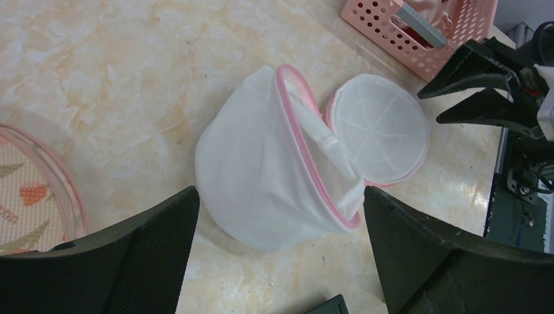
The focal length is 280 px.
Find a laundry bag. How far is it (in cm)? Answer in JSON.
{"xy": [279, 180], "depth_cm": 21.3}
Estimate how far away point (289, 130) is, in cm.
20.9
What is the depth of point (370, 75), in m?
0.399
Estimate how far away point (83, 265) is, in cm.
6.2
